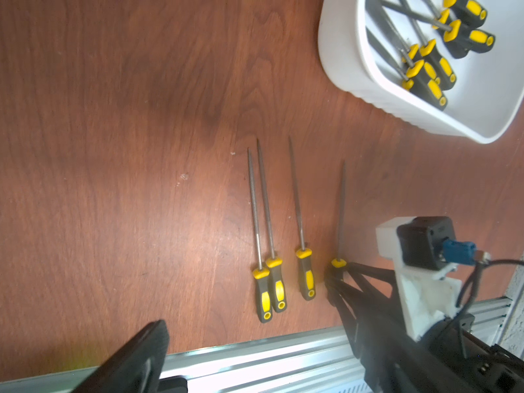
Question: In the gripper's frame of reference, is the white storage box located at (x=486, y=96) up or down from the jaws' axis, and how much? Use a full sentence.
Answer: The up/down offset of the white storage box located at (x=486, y=96) from the tool axis, in the gripper frame, is 2.9 in up.

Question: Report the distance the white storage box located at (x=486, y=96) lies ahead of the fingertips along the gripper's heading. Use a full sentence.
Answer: In the gripper's forward direction, the gap from the tips to the white storage box located at (x=486, y=96) measures 8.9 in.

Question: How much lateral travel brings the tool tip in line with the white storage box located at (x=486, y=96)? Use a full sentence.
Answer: To be in line with the white storage box located at (x=486, y=96), the fingertips should slide 10.2 in to the right.

